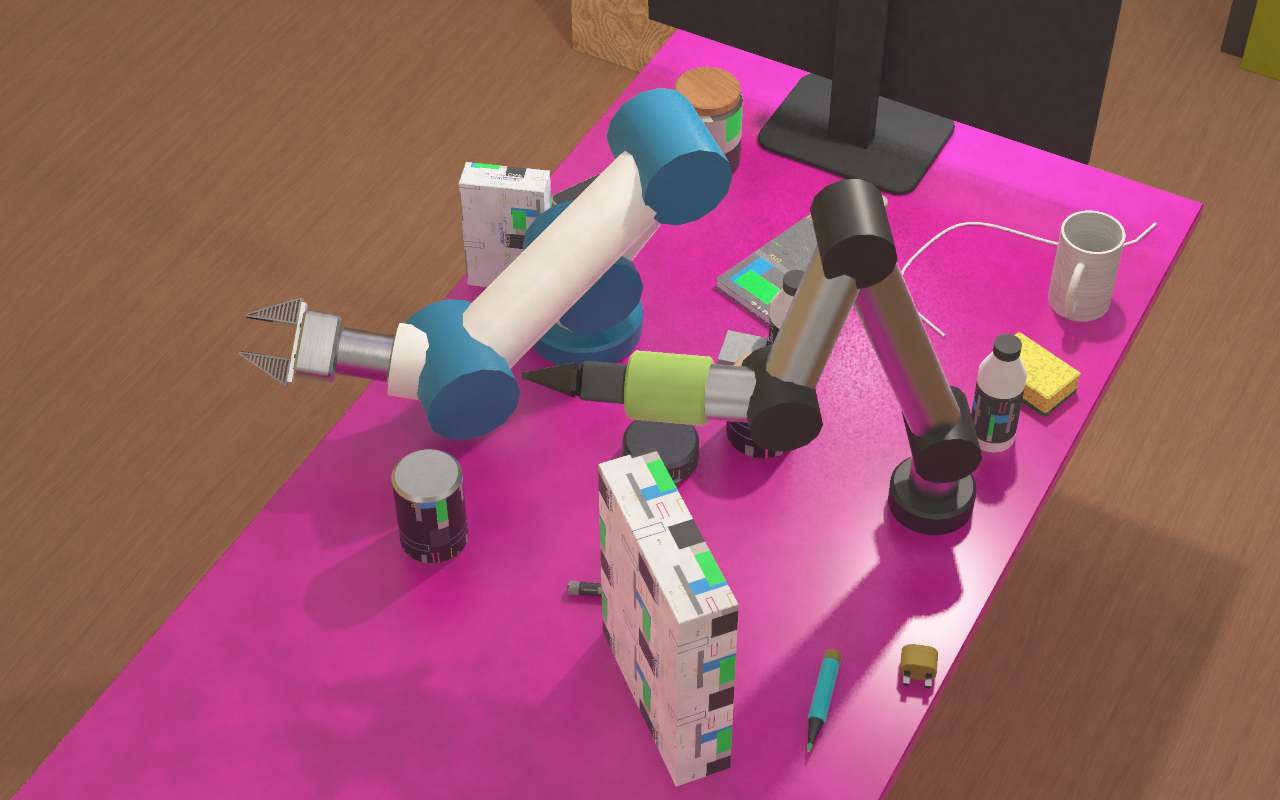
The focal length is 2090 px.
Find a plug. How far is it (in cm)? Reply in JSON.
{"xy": [918, 663], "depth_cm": 212.4}
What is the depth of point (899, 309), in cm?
203.4
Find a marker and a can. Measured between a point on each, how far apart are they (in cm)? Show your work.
Marker: pixel (823, 694), depth ≈ 210.9 cm
Can: pixel (430, 506), depth ≈ 217.0 cm
Offset across the image ≈ 44.3 cm
Depth offset = 217.0 - 210.9 = 6.1 cm
Distance = √(offset across the image² + depth offset²) = √(44.3² + 6.1²) = 44.7 cm
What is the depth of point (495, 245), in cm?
247.5
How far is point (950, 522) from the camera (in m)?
2.252
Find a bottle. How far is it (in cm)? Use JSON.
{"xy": [999, 394], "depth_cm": 227.9}
